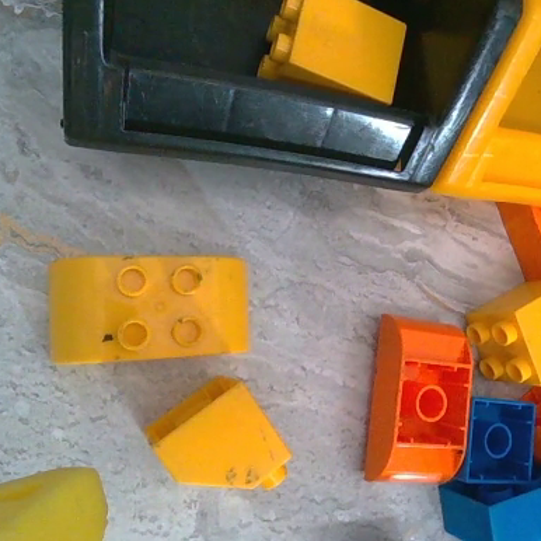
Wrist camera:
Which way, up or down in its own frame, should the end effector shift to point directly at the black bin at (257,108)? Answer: up
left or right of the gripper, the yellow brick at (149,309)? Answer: left
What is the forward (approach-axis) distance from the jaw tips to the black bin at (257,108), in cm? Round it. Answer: 10
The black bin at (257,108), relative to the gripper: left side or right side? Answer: left
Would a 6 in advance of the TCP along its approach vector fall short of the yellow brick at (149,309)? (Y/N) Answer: N
